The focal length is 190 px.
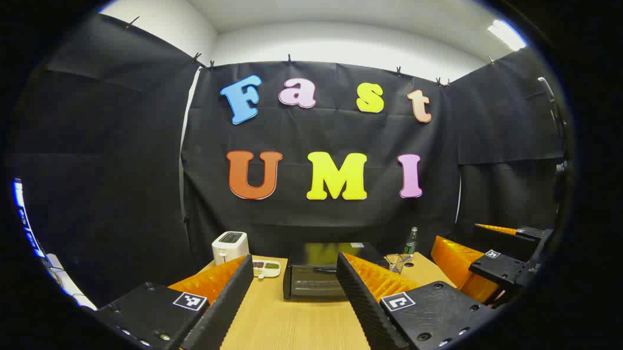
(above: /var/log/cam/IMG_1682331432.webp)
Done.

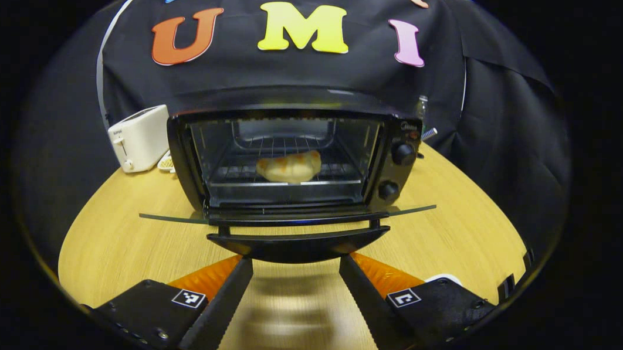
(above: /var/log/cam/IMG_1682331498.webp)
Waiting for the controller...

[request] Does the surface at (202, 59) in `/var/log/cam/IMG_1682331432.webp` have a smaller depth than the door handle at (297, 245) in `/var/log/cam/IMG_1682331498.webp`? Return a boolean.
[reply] false
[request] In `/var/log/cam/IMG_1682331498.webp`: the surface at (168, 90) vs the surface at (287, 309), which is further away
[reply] surface at (168, 90)
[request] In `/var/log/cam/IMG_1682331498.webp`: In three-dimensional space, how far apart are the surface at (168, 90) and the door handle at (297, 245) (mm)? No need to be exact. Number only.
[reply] 714
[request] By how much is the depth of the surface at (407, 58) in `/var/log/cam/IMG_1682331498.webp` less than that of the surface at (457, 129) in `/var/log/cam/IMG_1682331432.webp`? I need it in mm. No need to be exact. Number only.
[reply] 323
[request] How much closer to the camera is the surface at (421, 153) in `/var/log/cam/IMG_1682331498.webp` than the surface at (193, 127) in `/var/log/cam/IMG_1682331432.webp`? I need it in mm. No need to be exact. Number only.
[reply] 367
